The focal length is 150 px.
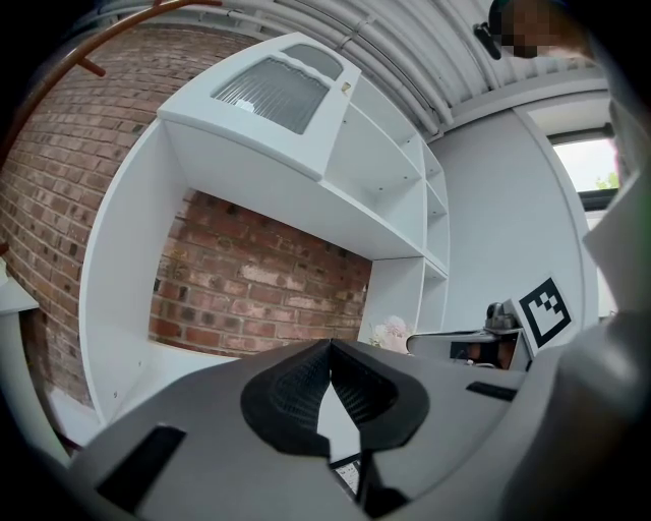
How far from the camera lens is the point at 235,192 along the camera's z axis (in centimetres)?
32.8

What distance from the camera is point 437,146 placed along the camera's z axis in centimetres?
108.9

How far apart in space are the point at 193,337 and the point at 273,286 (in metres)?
0.31

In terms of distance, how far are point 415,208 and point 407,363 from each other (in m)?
0.58

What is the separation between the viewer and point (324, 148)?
0.24 meters

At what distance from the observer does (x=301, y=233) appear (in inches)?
22.39

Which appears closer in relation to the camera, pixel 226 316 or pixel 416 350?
pixel 416 350

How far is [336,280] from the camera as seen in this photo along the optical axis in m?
0.65

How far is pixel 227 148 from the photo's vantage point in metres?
0.19

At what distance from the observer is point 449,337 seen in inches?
5.34

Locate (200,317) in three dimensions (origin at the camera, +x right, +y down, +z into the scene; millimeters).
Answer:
(-382, 172, 375)

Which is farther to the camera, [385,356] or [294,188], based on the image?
[294,188]

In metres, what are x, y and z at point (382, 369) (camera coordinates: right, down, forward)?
(0.027, 0.053, 0.063)

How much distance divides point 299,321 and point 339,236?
340 mm

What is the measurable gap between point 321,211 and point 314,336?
18.85 inches

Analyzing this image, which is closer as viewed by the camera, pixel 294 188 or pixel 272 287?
pixel 294 188

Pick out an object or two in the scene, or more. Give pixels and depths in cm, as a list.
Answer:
- brick wall (254, 274): 47.4 cm

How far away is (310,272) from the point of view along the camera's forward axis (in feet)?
1.91
